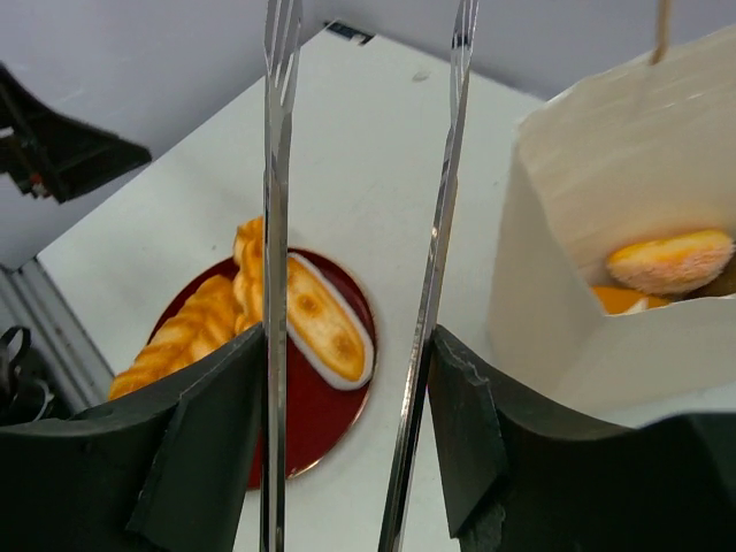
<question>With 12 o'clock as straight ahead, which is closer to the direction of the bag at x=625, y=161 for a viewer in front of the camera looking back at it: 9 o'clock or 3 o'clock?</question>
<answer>9 o'clock</answer>
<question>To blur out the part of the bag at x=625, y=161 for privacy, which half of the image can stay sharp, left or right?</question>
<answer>Left</answer>
